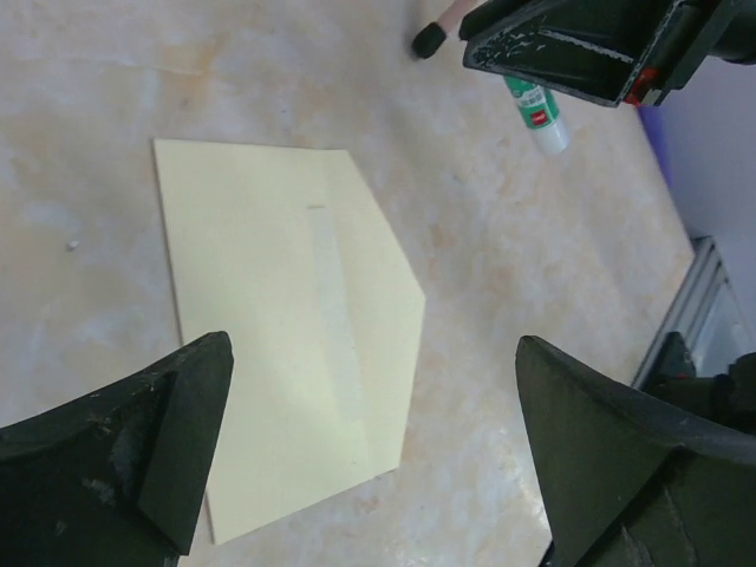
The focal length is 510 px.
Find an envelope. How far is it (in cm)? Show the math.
Pixel: (293, 277)
Endpoints: (276, 148), (331, 495)
Apparent span = √((331 - 276)² + (495 - 148)²) = 351 px
Physical span ≈ 21.9 cm
Depth = focal length × physical span / apparent span = 510 × 21.9 / 351 = 31.8 cm
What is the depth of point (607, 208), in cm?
57.8
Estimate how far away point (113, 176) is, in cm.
26.3
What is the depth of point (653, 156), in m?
0.67
